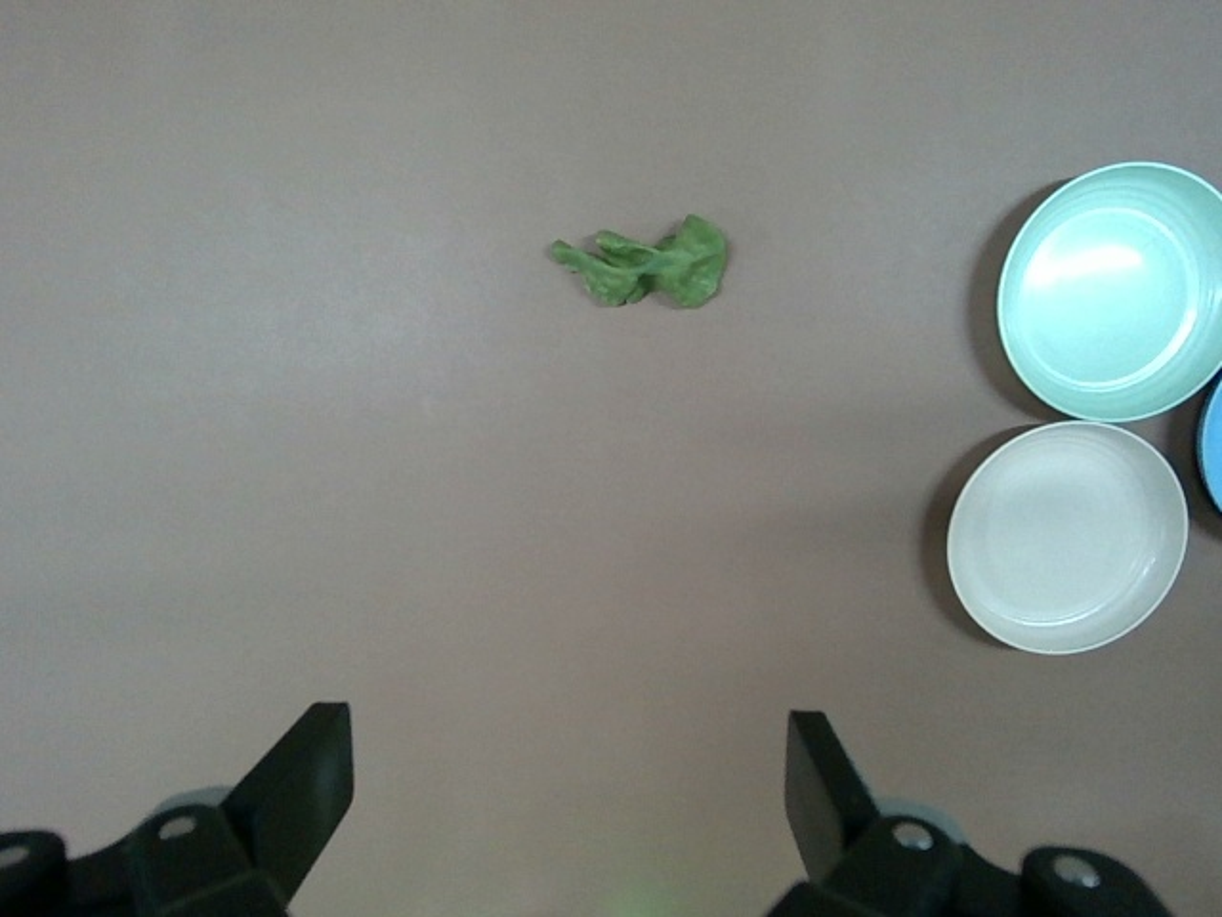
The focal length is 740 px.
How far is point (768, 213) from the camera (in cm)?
58.5
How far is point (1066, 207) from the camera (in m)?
0.571
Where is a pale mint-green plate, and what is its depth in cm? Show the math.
Location: (1110, 295)
Edges: (1110, 167), (1110, 421)
Span in pixels = 421 - 167 = 254 px
Physical span ≈ 19.6 cm
Distance from the camera = focal length * physical span / span in pixels = 740 * 19.6 / 254 = 57.1 cm
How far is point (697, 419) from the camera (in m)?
0.611
